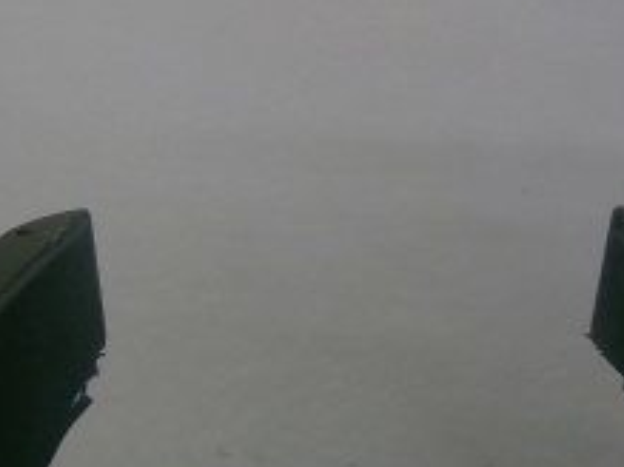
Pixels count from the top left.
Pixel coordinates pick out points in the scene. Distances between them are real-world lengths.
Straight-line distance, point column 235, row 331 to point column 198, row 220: thirty-five millimetres.
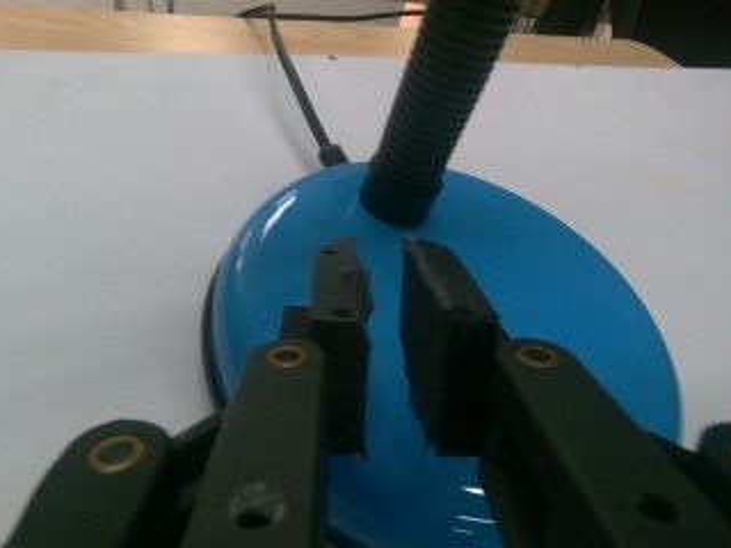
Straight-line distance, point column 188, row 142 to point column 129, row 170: thirty millimetres.
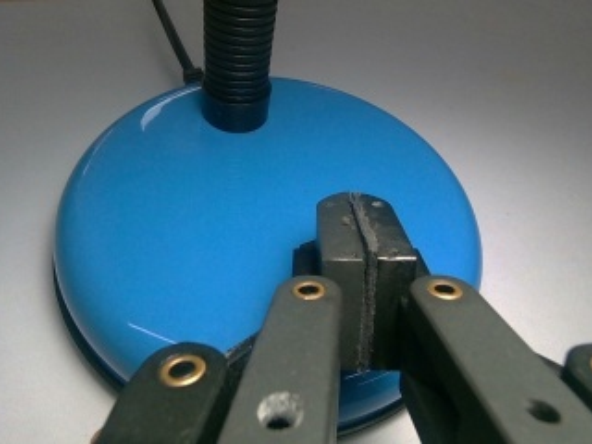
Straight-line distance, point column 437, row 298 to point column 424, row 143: one hundred millimetres.
